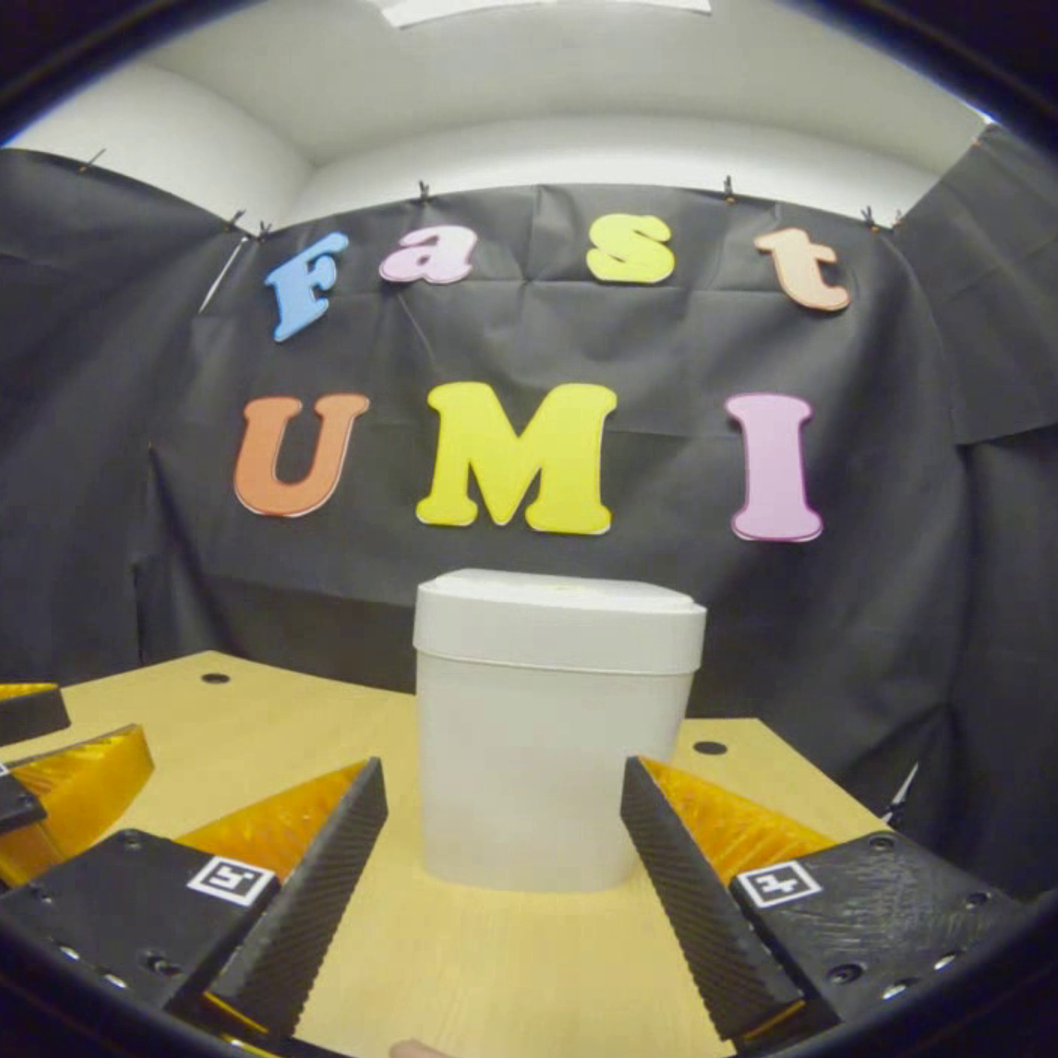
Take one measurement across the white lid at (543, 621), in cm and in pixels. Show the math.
True size ≈ 18.3 cm
Opposite edges: (415, 611), (702, 634)
Apparent size = √((702 − 415)² + (634 − 611)²) = 288 px
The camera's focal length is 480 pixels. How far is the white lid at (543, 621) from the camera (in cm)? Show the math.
Distance from the camera = focal length × true size ÷ apparent size = 480 × 18.3 ÷ 288 = 30.5 cm
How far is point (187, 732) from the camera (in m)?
0.524
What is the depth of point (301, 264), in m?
0.927
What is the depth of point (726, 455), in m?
0.777
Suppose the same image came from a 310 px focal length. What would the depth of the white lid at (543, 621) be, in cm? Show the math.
Distance from the camera = focal length × true size ÷ apparent size = 310 × 18.3 ÷ 288 = 19.7 cm
